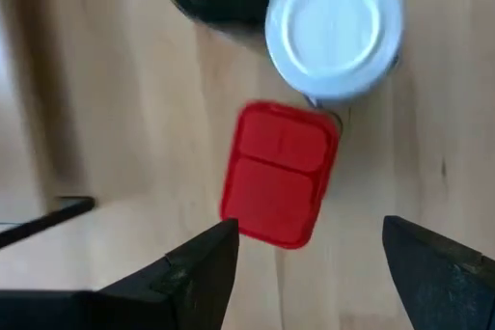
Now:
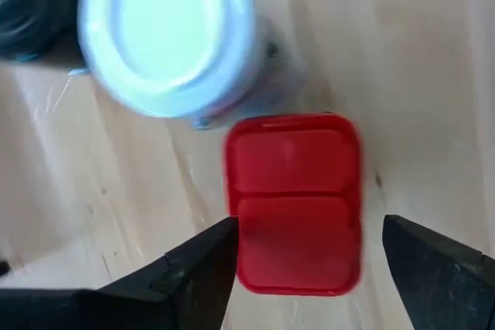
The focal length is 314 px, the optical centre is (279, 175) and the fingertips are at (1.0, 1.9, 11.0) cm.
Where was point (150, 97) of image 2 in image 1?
[304, 78]
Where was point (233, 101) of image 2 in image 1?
[362, 96]
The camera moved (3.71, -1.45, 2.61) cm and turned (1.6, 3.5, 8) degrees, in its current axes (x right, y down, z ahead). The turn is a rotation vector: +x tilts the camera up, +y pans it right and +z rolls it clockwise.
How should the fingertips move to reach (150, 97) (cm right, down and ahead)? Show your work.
In image 1: (304, 78)
Lens distortion: small
With the camera's turn undone = (304, 78) rotated by (-1.6, -3.5, -8) degrees = (272, 86)
Shift in x = 272 - 150 = 122 px
Pixels from centre = 272 - 279 = -7 px
Depth = (focal length · move right - pixels from centre · move ahead) / shift = (314 · 3.71 - (-7) · 2.61) / 122 = (1164.94 - (-18.27)) / 122 = 1183.21 / 122 = 9.7 cm
Right of the camera = (x - centre x) · depth / focal length = (150 - 279) · 9.7 / 314 = -4.0 cm
Down from the camera = (y - centre y) · depth / focal length = (97 - 175) · 9.7 / 314 = -2.4 cm
From the fingertips = (right, down, depth) - fingertips = (-4.0, -2.4, 9.7) - (1.0, 1.9, 11.0) = (-5.0, -4.3, -1.3) cm
Would closing now pinch that exact spot? no
